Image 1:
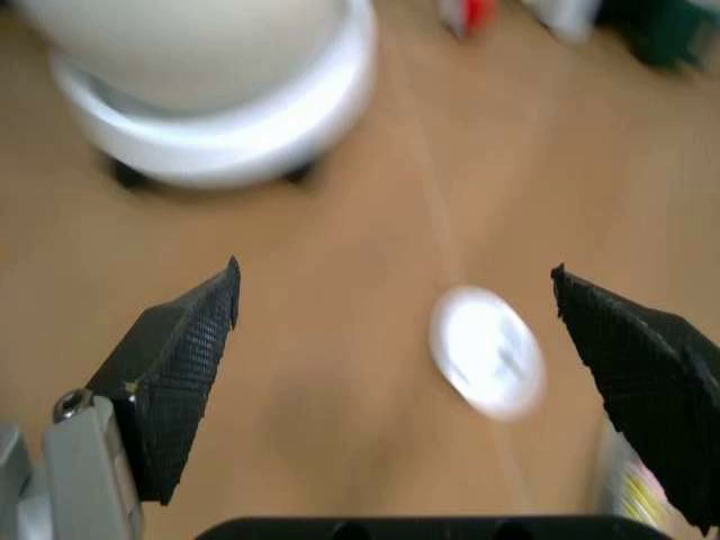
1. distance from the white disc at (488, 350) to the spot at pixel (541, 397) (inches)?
2.2 in
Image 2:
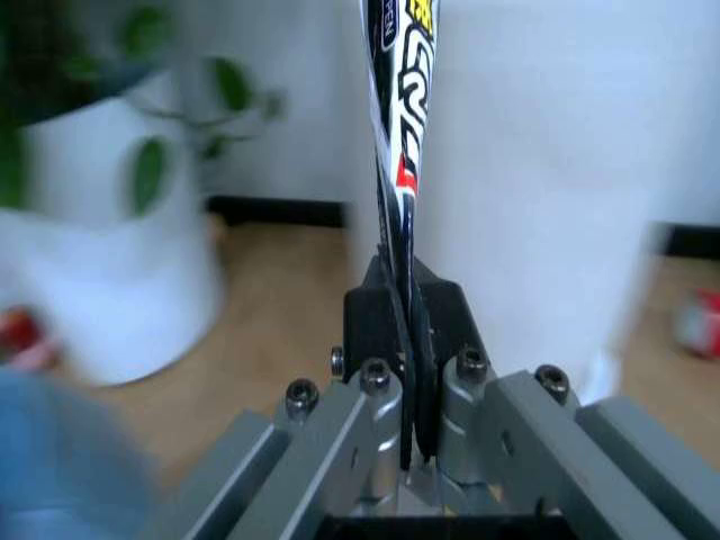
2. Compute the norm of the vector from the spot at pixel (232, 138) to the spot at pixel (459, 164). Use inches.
34.4 in
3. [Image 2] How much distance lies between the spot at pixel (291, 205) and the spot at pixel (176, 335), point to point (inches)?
18.0 in
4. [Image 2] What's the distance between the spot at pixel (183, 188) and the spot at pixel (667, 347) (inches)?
37.6 in
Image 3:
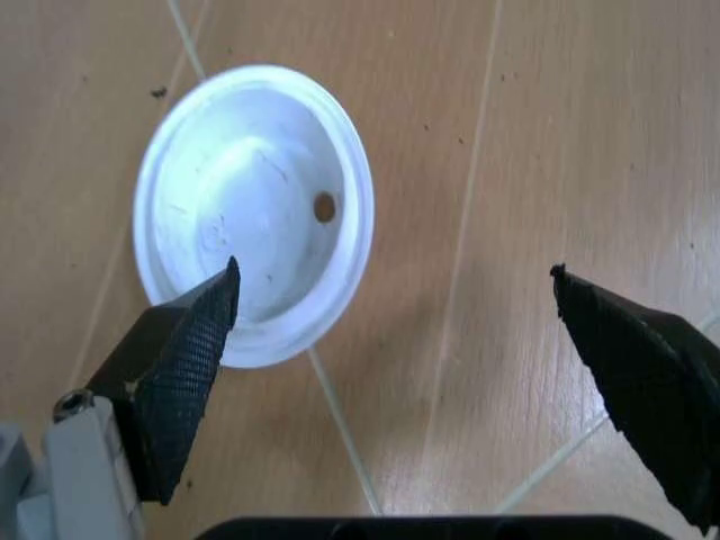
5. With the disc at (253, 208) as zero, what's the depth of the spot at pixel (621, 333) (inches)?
-2.9 in
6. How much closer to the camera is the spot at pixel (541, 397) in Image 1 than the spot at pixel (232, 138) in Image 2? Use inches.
27.5 in
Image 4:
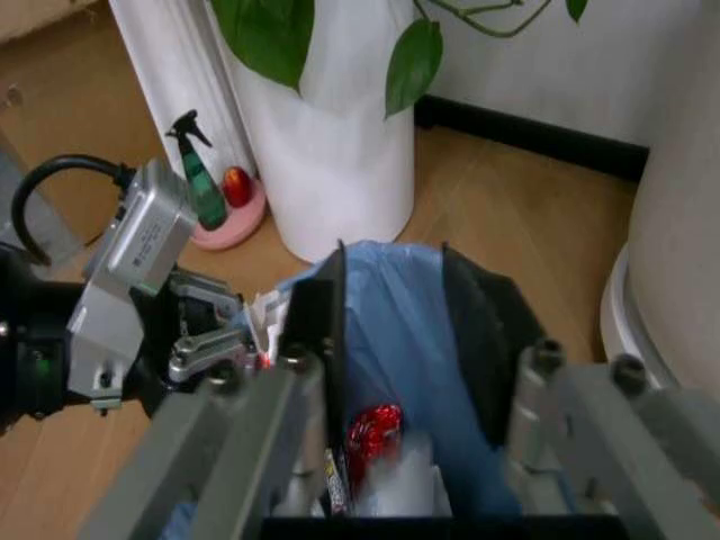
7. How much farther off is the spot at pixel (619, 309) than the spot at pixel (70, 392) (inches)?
12.9 in
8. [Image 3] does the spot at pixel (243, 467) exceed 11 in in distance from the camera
Nope
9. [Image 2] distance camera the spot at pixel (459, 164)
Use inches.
12.8 in
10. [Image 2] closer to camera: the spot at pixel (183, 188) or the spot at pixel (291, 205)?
The spot at pixel (183, 188)
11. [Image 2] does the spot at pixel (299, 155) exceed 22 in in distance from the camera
Yep
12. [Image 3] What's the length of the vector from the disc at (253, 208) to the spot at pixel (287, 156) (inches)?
1.0 in
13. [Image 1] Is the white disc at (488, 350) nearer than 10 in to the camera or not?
Nope
